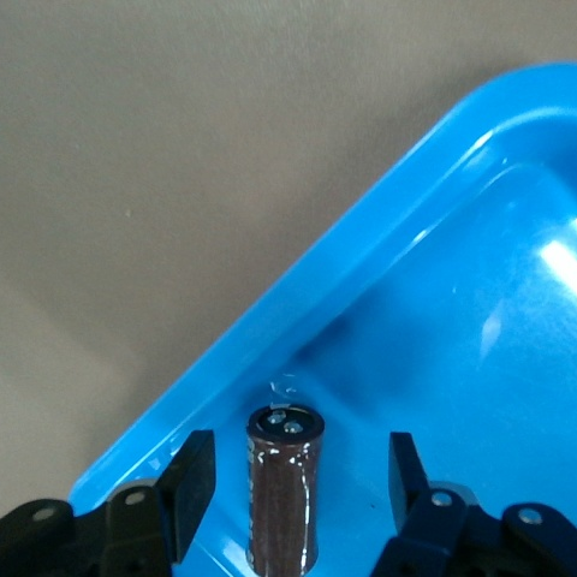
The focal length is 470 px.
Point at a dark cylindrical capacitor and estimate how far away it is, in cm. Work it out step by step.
Location: (284, 432)
Edge pixels: (250, 491), (315, 491)
Size in pixels = 315 - 250 = 65 px
Actual size: about 2.3 cm
Depth = focal length * actual size / size in pixels = 470 * 2.3 / 65 = 16.6 cm
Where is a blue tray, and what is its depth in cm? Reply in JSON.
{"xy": [506, 307], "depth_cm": 16.3}
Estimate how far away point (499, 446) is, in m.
0.176
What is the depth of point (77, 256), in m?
0.193
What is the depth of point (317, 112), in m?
0.162
